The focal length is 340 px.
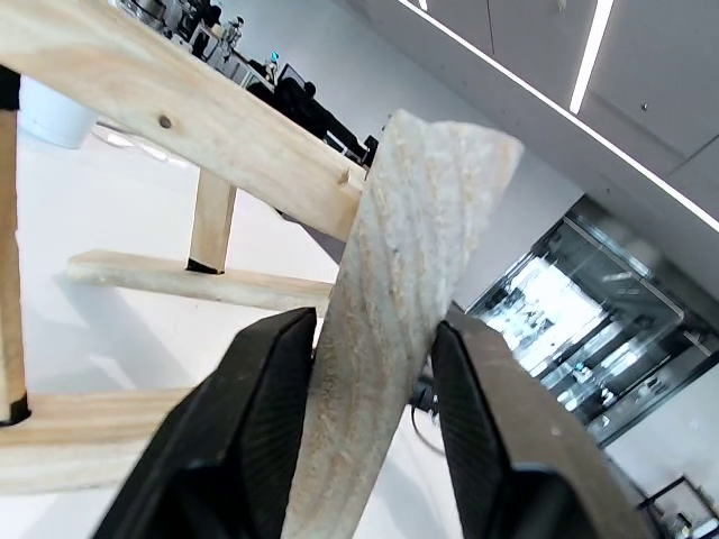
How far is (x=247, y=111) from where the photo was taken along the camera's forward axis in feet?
0.34

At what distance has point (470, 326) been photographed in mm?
79

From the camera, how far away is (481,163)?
0.08 metres

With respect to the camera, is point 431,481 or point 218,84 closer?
point 218,84

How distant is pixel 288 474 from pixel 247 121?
0.323ft

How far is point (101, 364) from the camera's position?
241 millimetres

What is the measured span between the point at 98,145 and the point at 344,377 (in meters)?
0.57

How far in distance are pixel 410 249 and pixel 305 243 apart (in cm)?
67.9

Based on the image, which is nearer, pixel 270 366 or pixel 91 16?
pixel 270 366

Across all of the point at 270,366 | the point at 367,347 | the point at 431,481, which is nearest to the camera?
the point at 270,366

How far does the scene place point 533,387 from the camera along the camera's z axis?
0.198 feet

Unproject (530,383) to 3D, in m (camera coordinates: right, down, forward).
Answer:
(0.030, 0.016, 0.061)

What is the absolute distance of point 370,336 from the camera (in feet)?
0.28

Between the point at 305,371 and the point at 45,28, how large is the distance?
0.11 meters

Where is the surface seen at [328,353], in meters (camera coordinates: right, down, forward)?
(-0.010, 0.015, 0.088)

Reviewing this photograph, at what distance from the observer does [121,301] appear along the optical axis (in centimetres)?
29.3

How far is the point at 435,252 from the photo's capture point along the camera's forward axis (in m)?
0.08

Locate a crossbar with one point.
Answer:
(192, 280)
